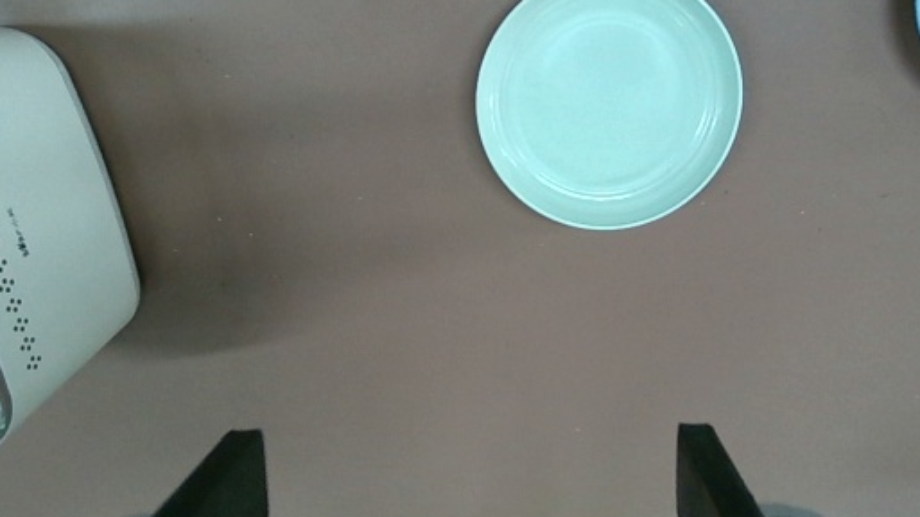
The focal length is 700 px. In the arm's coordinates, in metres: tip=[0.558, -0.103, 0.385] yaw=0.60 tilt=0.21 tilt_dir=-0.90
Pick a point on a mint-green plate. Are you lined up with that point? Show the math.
Mint-green plate: at (608, 97)
Spot straight below the gripper: (497, 112)
Offset right in the picture ≈ 0.085 m
Offset up in the picture ≈ 0.007 m
Picture right, in the arm's axes = (cos(yaw), sin(yaw)) = (cos(0.60), sin(0.60)) = (0.825, 0.565)
Picture up, in the arm's axes = (-sin(yaw), cos(yaw)) = (-0.565, 0.825)
Move = offset right × picture right + offset up × picture up = 0.085 × (0.825, 0.565) + 0.007 × (-0.565, 0.825) = (0.066, 0.054) m
New position = tip + move = (0.558, -0.103) + (0.066, 0.054) = (0.624, -0.049) m
Distance to move = √(0.066² + 0.054²) = 0.085 m
Lined up (within 0.02 m)? 0.085 ≥ 0.02, so no
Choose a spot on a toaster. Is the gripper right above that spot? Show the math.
Toaster: at (42, 286)
Spot straight below the gripper: (497, 112)
Offset right in the picture ≈ -0.291 m
Offset up in the picture ≈ -0.083 m
Picture right, in the arm's axes = (cos(yaw), sin(yaw)) = (cos(0.60), sin(0.60)) = (0.825, 0.565)
Picture up, in the arm's axes = (-sin(yaw), cos(yaw)) = (-0.565, 0.825)
Move = offset right × picture right + offset up × picture up = -0.291 × (0.825, 0.565) + (-0.083) × (-0.565, 0.825) = (-0.193, -0.233) m
New position = tip + move = (0.558, -0.103) + (-0.193, -0.233) = (0.365, -0.336) m
Distance to move = √((-0.193)² + (-0.233)²) = 0.303 m
Lined up (within 0.02 m)? 0.303 ≥ 0.02, so no
